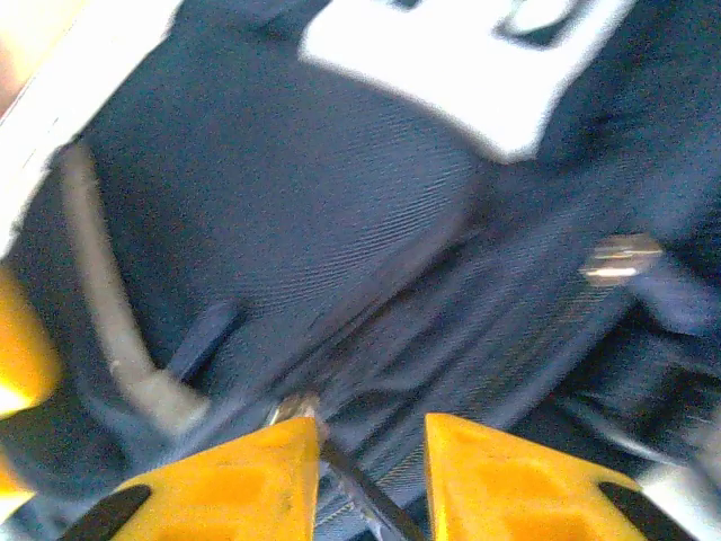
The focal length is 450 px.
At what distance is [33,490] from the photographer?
0.460 ft

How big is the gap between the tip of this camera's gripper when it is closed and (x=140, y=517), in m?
0.047

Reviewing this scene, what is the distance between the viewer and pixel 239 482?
7.1 cm

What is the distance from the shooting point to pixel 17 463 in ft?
0.471

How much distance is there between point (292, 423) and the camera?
3.33 inches

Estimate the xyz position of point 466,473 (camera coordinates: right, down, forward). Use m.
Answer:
(0.016, 0.030, 0.066)

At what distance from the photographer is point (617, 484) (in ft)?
0.204

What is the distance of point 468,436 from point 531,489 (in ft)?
0.042

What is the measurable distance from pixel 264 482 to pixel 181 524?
13mm

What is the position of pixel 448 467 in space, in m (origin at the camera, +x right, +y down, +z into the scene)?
(0.014, 0.030, 0.069)

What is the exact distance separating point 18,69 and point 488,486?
2.171 ft

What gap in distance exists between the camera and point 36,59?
0.500 meters

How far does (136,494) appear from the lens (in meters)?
0.062

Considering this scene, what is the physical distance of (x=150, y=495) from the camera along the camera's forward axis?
0.062 metres

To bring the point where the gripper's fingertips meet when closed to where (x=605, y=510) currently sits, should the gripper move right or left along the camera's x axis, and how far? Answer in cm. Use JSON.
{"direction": "right", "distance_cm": 2.9}

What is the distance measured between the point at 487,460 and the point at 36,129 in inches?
21.40

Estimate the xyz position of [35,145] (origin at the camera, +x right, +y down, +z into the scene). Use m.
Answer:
(-0.322, -0.128, 0.437)

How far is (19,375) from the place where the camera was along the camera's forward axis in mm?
117
